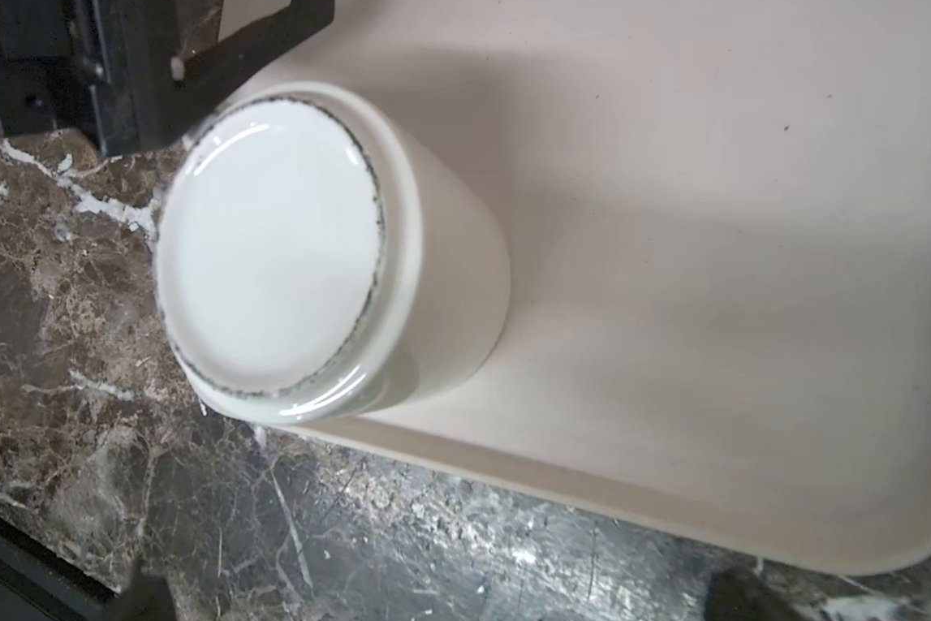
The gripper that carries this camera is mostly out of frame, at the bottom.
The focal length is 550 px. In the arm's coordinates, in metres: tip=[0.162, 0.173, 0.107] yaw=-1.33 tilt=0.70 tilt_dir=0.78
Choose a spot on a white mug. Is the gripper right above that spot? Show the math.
White mug: at (290, 254)
Where the gripper would land: (547, 490)
Offset right in the picture: about -0.042 m
Offset up in the picture: about 0.061 m
Picture right, in the arm's axes = (cos(yaw), sin(yaw)) = (cos(-1.33), sin(-1.33)) = (0.238, -0.971)
Picture up, in the arm's axes = (-sin(yaw), cos(yaw)) = (0.971, 0.238)
Move = offset right * picture right + offset up * picture up = -0.042 * (0.238, -0.971) + 0.061 * (0.971, 0.238) = (0.049, 0.055) m
New position = tip + move = (0.162, 0.173) + (0.049, 0.055) = (0.211, 0.228) m
Distance to move = sqrt(0.049^2 + 0.055^2) = 0.074 m
Lined up (within 0.02 m)? 0.074 >= 0.02, so no
